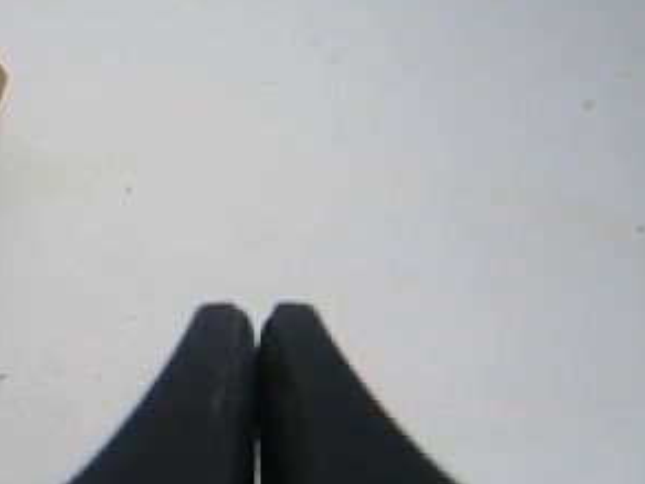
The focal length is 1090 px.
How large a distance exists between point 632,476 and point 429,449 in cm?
5.9

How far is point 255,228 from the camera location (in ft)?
1.431

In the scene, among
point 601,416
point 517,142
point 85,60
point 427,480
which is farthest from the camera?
point 85,60

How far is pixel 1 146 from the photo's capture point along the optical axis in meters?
0.486

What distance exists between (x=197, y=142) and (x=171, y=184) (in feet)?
0.107

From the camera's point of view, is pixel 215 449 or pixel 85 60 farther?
pixel 85 60

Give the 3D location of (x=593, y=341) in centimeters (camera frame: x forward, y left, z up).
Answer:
(38.4, -9.1, -3.3)

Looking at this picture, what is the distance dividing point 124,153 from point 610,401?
231mm

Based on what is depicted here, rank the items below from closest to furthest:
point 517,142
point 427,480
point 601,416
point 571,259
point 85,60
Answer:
1. point 427,480
2. point 601,416
3. point 571,259
4. point 517,142
5. point 85,60

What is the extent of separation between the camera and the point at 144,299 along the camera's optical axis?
1.331 feet

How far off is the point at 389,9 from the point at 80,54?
0.542 ft

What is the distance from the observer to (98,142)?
0.486m

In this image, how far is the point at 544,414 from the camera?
0.360 meters

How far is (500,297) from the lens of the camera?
1.322 feet

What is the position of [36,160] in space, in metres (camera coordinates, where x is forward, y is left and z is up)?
(0.476, 0.127, 0.036)

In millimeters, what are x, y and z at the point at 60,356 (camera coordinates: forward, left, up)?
(383, 92, -40)

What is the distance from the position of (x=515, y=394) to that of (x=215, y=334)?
0.273 metres

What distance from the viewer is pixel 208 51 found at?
549mm

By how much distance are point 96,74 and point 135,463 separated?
47.3cm

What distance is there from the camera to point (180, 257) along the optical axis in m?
0.423

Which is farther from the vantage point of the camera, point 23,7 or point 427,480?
point 23,7

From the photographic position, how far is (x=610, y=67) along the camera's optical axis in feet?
1.717

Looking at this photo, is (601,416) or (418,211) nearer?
(601,416)
